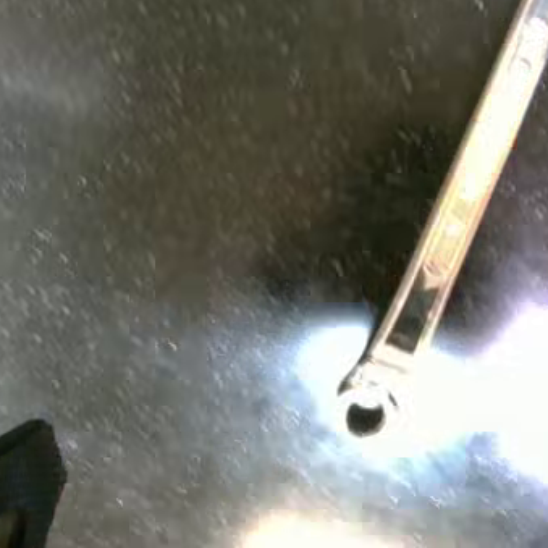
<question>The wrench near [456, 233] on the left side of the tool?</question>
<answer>no</answer>
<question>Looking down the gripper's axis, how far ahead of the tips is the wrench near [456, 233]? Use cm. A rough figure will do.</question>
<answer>7 cm</answer>
